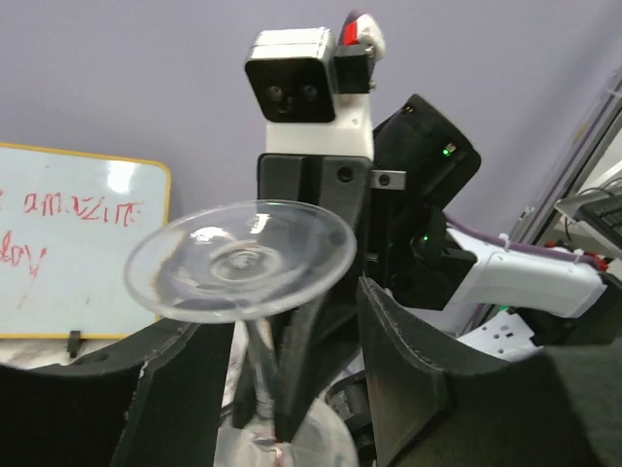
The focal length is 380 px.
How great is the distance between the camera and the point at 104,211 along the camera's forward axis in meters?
0.58

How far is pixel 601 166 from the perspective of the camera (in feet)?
1.89

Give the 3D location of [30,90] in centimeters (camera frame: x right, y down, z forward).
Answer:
(-44.9, -23.3, 59.5)

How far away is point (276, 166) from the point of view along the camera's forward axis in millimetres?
185

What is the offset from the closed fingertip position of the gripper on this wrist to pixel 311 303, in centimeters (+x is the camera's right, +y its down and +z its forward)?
(0.6, 0.8, 0.8)

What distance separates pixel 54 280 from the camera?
0.56 meters

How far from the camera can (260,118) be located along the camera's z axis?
1.970 ft

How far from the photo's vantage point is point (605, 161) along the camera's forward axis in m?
0.57

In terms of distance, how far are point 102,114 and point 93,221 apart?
177 millimetres

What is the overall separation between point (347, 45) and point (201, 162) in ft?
1.68

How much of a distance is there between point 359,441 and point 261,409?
346 millimetres

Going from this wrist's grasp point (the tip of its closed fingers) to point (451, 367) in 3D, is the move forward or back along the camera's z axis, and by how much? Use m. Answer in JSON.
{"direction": "back", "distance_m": 0.083}

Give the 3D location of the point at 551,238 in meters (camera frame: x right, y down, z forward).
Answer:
(0.403, 0.001, 0.642)

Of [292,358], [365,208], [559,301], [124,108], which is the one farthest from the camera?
[124,108]

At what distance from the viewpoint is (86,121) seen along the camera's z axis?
616mm

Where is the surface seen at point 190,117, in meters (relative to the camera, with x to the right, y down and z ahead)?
(-0.198, -0.193, 0.606)

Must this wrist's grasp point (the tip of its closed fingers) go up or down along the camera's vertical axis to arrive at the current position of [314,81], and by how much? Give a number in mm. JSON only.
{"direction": "up", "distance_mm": 92}

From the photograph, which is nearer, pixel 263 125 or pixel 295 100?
pixel 295 100

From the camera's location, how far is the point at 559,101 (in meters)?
0.55

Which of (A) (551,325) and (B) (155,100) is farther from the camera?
(B) (155,100)

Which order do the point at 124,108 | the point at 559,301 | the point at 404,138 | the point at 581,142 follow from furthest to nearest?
the point at 124,108 > the point at 581,142 > the point at 559,301 > the point at 404,138

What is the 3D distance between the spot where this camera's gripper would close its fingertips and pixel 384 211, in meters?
0.07

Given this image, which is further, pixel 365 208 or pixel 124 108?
pixel 124 108

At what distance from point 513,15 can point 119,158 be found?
0.59 m

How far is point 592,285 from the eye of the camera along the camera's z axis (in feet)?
1.21

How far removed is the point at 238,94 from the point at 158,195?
7.92 inches

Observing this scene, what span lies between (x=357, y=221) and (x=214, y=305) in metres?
0.09
